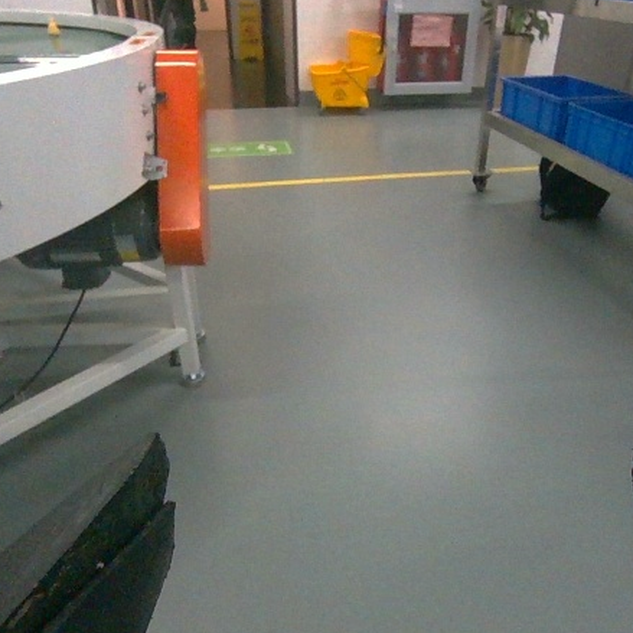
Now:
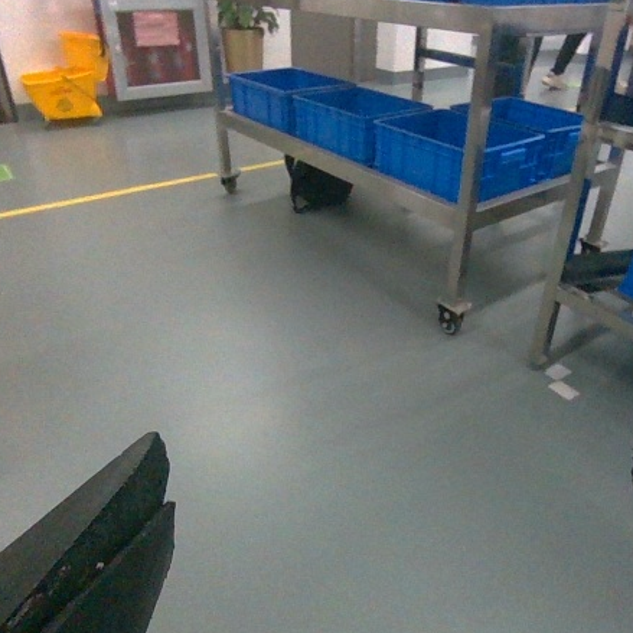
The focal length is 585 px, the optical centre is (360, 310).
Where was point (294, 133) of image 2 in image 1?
[562, 140]
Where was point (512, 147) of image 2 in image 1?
out of view
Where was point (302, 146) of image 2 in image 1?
[567, 153]
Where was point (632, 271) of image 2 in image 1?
out of view
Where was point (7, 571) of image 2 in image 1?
on the gripper
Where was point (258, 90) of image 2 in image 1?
[532, 94]
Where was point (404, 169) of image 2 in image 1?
out of view
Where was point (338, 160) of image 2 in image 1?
[605, 171]
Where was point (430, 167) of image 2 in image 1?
out of view
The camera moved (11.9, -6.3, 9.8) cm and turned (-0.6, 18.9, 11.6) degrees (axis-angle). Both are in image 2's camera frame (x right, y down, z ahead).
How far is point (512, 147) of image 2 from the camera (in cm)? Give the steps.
Same point in image 1: out of view, so can't triangulate
Depth ≈ 161.7 cm
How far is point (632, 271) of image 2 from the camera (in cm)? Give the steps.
Same point in image 1: out of view, so can't triangulate
Depth ≈ 144.7 cm
